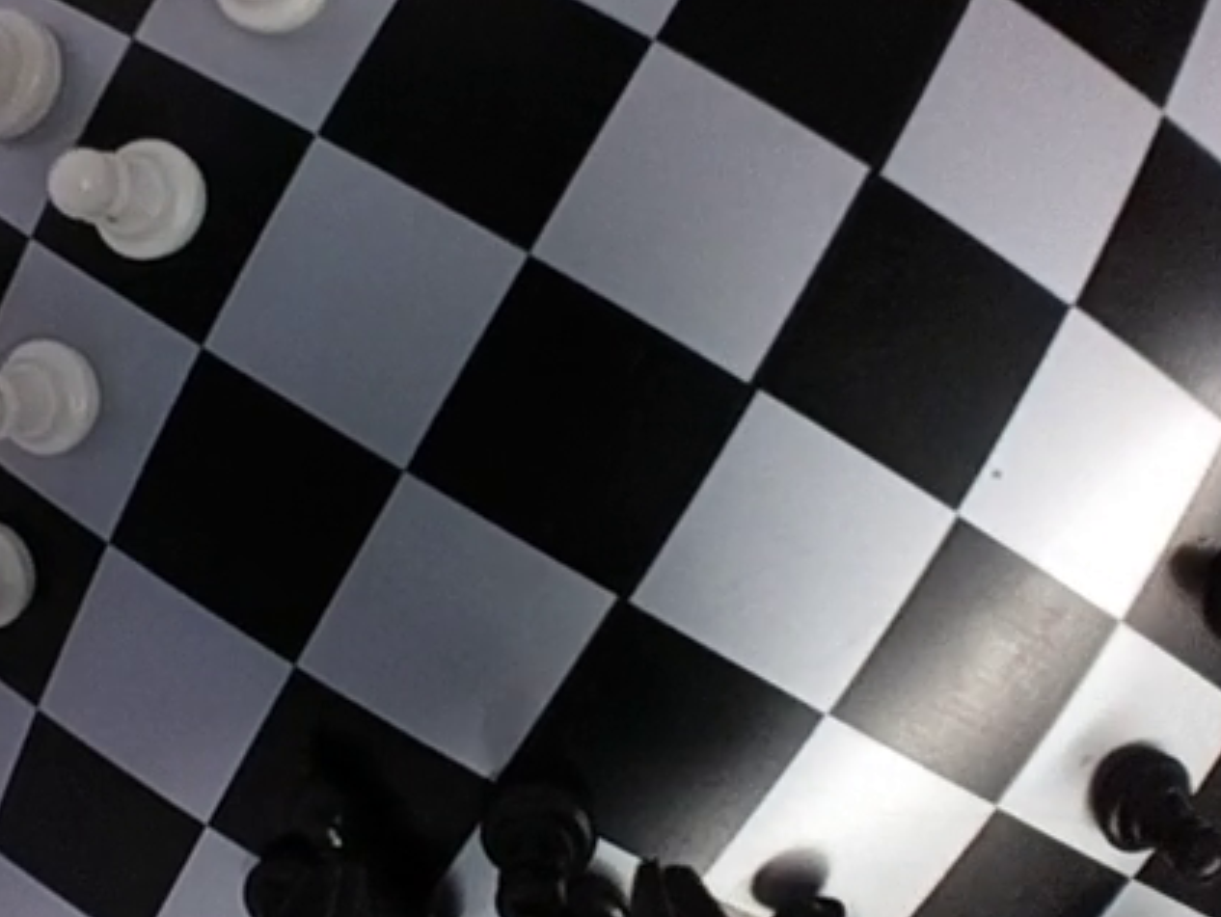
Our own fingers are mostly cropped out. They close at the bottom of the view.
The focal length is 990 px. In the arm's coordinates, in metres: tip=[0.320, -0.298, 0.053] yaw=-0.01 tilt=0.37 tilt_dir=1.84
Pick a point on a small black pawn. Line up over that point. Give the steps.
Small black pawn: at (1138, 785)
Going straight down, the gripper lands at: (526, 785)
Offset right in the image ≈ 0.088 m
Offset up in the image ≈ -0.004 m
Image right, in the arm's axes = (cos(yaw), sin(yaw)) = (cos(-0.01), sin(-0.01)) = (1.000, -0.010)
Image up, in the arm's axes = (-sin(yaw), cos(yaw)) = (0.010, 1.000)
Move = offset right × image right + offset up × image up = 0.088 × (1.000, -0.010) + (-0.004) × (0.010, 1.000) = (0.088, -0.005) m
Target = tip + move = (0.320, -0.298) + (0.088, -0.005) = (0.408, -0.303) m
Length of the move = √(0.088² + (-0.005)²) = 0.088 m
Already lined up (within 0.02 m)? 0.088 ≥ 0.02, so no
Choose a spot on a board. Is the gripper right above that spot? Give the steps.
Board: at (785, 241)
Going straight down, the gripper lands at: (526, 785)
Offset right in the image ≈ 0.032 m
Offset up in the image ≈ 0.069 m
Image right, in the arm's axes = (cos(yaw), sin(yaw)) = (cos(-0.01), sin(-0.01)) = (1.000, -0.010)
Image up, in the arm's axes = (-sin(yaw), cos(yaw)) = (0.010, 1.000)
Move = offset right × image right + offset up × image up = 0.032 × (1.000, -0.010) + 0.069 × (0.010, 1.000) = (0.033, 0.069) m
Target = tip + move = (0.320, -0.298) + (0.033, 0.069) = (0.353, -0.229) m
Length of the move = √(0.033² + 0.069²) = 0.076 m
Lined up (within 0.02 m)? 0.076 ≥ 0.02, so no
